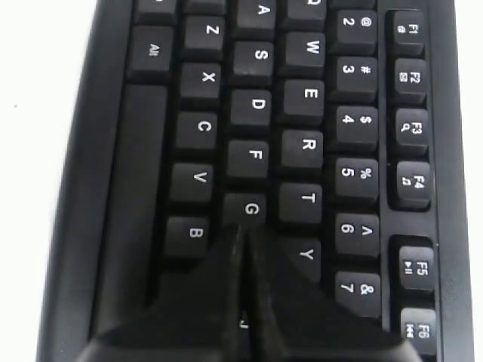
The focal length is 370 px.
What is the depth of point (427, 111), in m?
0.14
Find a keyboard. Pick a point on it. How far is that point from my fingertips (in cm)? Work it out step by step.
Where the fingertips would meet: pixel (246, 270), depth ≈ 12.0 cm
Keyboard: pixel (300, 117), depth ≈ 13.5 cm
Forward = object depth − fingertip depth = 13.5 − 12.0 = 1.5 cm
Right of the fingertips ≈ 2.0 cm
Down from the fingertips ≈ -5.1 cm
Total distance = √(forward² + right² + down²) = √(1.5² + 2.0² + (-5.1)²) = 5.7 cm
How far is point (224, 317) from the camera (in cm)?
6.4
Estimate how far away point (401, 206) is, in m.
0.13
